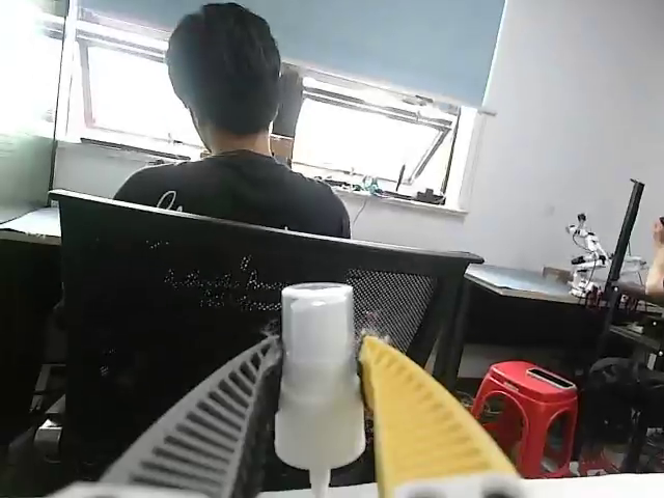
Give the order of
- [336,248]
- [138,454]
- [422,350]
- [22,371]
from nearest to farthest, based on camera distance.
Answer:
[138,454] < [336,248] < [422,350] < [22,371]

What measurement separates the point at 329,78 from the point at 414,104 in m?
0.412

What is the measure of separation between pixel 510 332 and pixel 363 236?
0.781m

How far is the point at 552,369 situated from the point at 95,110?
213.1 centimetres

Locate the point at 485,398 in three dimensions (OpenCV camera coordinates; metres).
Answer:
(0.542, 0.529, 1.671)

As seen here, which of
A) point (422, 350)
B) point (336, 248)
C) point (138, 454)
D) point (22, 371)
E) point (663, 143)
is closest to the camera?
point (138, 454)

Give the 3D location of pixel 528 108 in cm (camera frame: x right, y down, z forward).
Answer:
(88.5, -64.0, 212.4)

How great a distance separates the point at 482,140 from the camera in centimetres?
209.7

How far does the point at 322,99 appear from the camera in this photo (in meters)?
1.946

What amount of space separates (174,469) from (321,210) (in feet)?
2.422

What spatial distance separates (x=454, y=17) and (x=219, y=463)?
213.9 centimetres

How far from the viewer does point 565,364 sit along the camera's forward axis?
6.952 ft

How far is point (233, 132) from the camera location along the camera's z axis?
0.779m

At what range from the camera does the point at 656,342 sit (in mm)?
1552

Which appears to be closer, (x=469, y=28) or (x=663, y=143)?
(x=469, y=28)

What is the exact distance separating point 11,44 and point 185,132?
61.3cm

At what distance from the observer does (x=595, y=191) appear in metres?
2.315

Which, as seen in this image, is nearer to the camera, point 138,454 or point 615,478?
point 138,454

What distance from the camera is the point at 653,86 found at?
7.438 feet

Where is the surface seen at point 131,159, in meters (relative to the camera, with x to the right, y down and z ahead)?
(-0.752, -0.339, 1.754)

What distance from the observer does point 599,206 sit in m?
2.342

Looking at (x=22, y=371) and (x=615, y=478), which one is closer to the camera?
(x=615, y=478)

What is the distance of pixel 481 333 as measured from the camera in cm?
204.9
